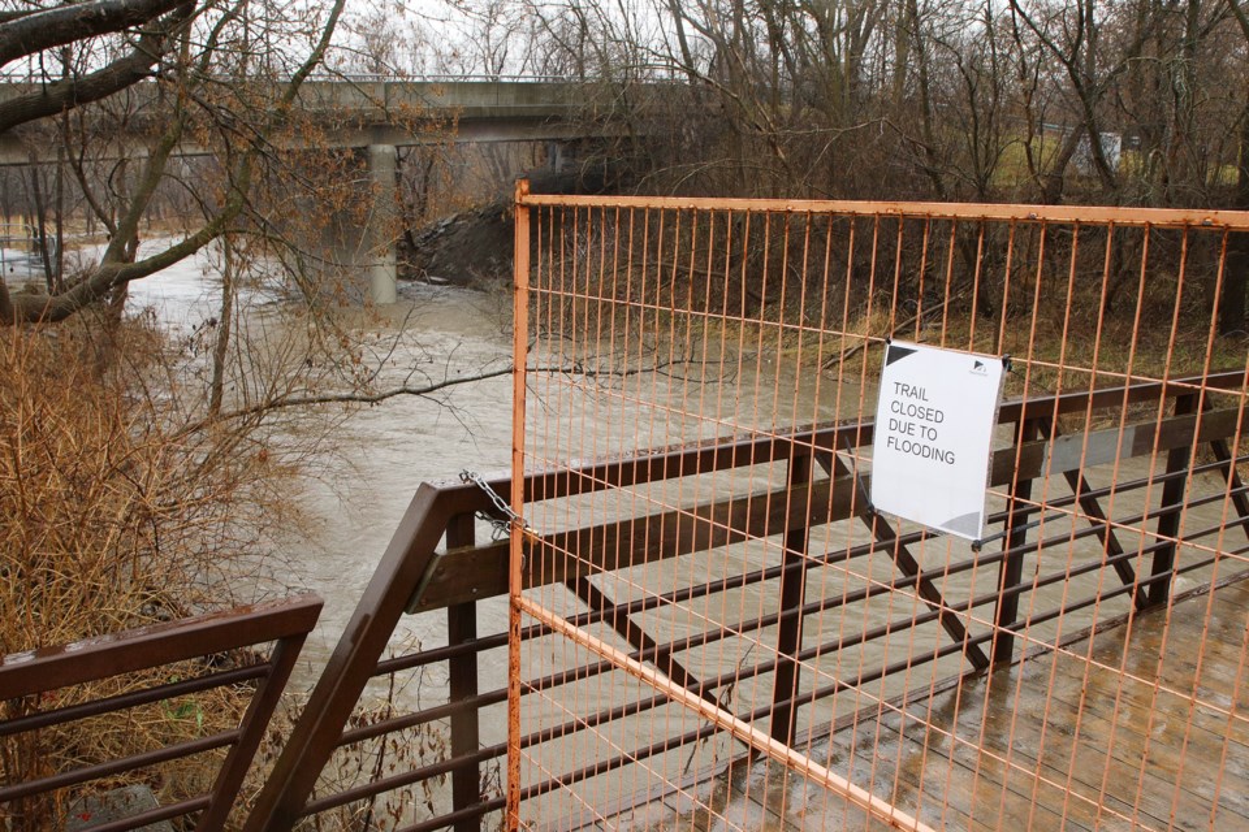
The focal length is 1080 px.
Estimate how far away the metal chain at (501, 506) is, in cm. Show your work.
Edges: (465, 469), (538, 541)
True size ≈ 25.5 cm
Size in pixels = √((538 - 465)² + (541 - 469)²) = 103 px
Distance = focal length · true size / size in pixels = 1080 · 25.5 / 103 = 267.4 cm
